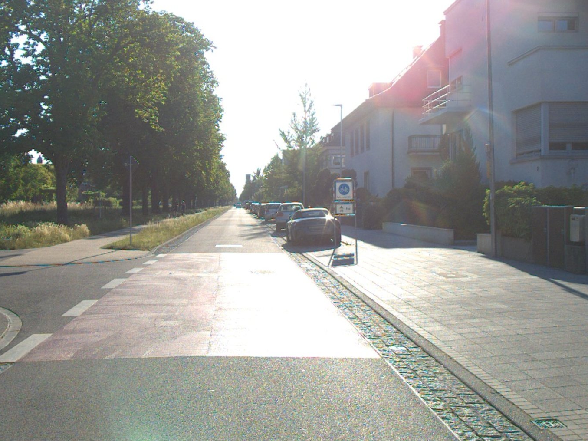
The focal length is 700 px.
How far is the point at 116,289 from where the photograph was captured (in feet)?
41.1

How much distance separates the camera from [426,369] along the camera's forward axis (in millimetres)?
6857

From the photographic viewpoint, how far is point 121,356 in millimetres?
7241

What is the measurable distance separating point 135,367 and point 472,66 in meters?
24.9

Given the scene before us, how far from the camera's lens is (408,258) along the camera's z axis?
18.2m

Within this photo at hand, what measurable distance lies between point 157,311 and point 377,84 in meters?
46.3

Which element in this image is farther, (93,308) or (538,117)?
(538,117)

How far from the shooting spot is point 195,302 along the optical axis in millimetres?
10812

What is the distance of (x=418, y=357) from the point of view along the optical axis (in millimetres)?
7348

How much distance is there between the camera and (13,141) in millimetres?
31405

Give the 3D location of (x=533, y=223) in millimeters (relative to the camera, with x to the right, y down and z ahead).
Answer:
(5339, 66, 15995)

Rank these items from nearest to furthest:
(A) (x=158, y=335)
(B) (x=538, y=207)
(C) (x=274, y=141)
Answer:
(A) (x=158, y=335)
(B) (x=538, y=207)
(C) (x=274, y=141)

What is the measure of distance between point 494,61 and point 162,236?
15.8 meters

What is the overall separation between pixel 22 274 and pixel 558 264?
1151 cm

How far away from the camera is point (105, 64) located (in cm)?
3219

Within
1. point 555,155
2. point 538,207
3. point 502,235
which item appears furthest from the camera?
point 555,155

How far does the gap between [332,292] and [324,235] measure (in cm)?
1348

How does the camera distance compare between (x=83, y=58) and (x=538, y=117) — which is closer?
(x=538, y=117)

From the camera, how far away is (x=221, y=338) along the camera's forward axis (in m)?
8.01

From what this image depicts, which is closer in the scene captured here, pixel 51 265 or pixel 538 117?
pixel 51 265

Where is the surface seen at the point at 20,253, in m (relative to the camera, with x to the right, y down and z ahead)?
(-8.22, 0.94, 20.66)

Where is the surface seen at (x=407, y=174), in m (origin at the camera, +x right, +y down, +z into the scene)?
(7.70, -2.98, 48.00)

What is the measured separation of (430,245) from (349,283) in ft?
29.7
